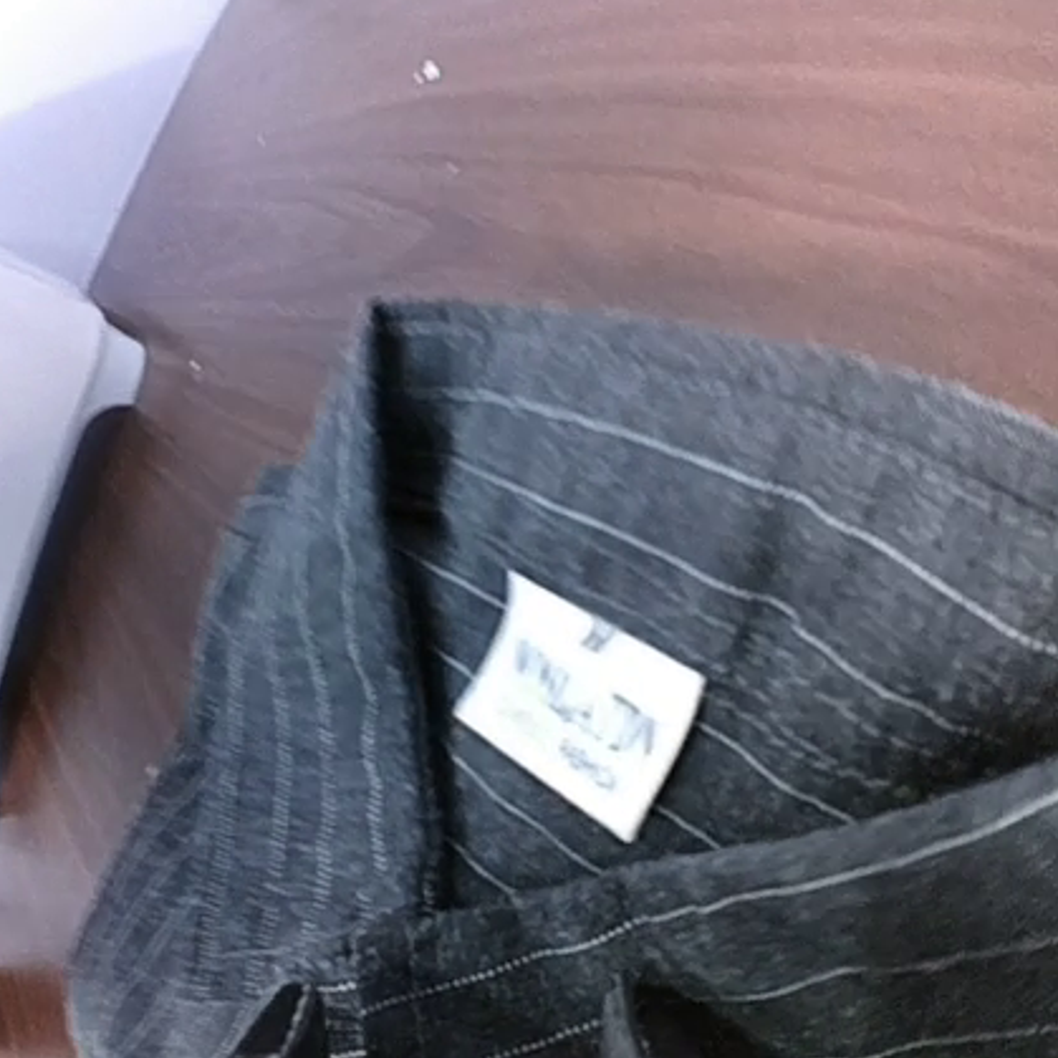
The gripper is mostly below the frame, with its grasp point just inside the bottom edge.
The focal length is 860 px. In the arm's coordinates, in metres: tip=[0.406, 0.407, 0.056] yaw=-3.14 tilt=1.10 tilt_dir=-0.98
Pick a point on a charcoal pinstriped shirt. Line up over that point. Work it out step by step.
Charcoal pinstriped shirt: pixel (927, 879)
Spot straight below the gripper: (463, 1029)
Gap right in the image ≈ 0.055 m
Gap up in the image ≈ 0.013 m
Image right, in the arm's axes = (cos(yaw), sin(yaw)) = (cos(-3.14), sin(-3.14)) = (-1.000, -0.002)
Image up, in the arm's axes = (-sin(yaw), cos(yaw)) = (0.002, -1.000)
Move = gap right * image right + gap up * image up = 0.055 * (-1.000, -0.002) + 0.013 * (0.002, -1.000) = (-0.055, -0.013) m
Target = tip + move = (0.406, 0.407) + (-0.055, -0.013) = (0.351, 0.394) m
Length of the move = sqrt((-0.055)^2 + (-0.013)^2) = 0.057 m
Lined up before the move (within 0.02 m)? 0.057 >= 0.02, so no
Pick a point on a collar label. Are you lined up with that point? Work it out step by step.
Collar label: pixel (569, 695)
Spot straight below the gripper: (463, 1029)
Gap right in the image ≈ 0.014 m
Gap up in the image ≈ 0.040 m
Image right, in the arm's axes = (cos(yaw), sin(yaw)) = (cos(-3.14), sin(-3.14)) = (-1.000, -0.002)
Image up, in the arm's axes = (-sin(yaw), cos(yaw)) = (0.002, -1.000)
Move = gap right * image right + gap up * image up = 0.014 * (-1.000, -0.002) + 0.040 * (0.002, -1.000) = (-0.014, -0.040) m
Target = tip + move = (0.406, 0.407) + (-0.014, -0.040) = (0.392, 0.367) m
Length of the move = sqrt((-0.014)^2 + (-0.040)^2) = 0.042 m
Lined up (within 0.02 m)? 0.042 >= 0.02, so no
